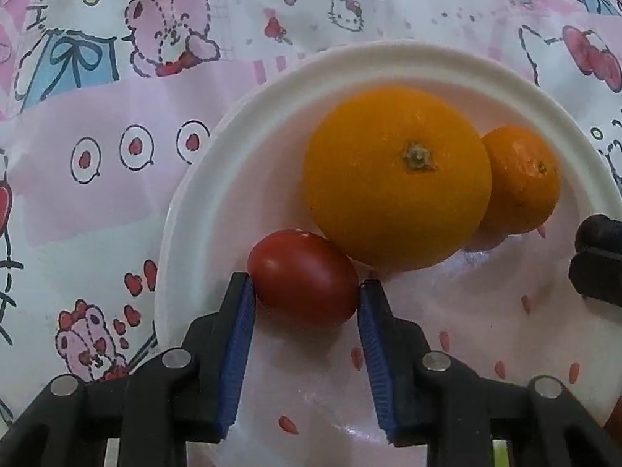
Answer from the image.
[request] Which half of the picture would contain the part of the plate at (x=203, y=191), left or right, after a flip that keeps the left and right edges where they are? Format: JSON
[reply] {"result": "left"}
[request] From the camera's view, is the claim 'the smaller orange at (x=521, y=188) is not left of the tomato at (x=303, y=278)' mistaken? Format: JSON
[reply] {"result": "no"}
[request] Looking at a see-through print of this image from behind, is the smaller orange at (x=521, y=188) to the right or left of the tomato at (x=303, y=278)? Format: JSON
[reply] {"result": "left"}
